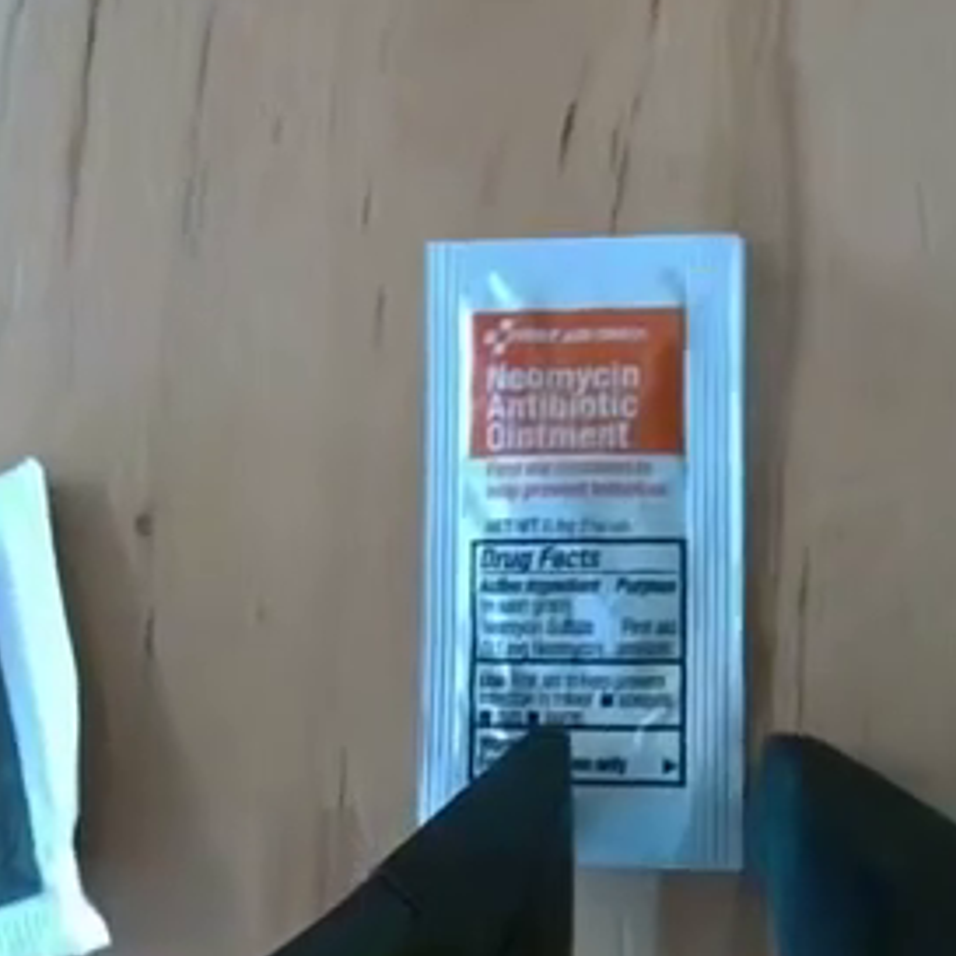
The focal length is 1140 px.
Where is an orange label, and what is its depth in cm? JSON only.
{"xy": [579, 383], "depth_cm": 11.2}
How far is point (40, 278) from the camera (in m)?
0.130
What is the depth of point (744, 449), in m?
0.114
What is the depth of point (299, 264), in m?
0.126
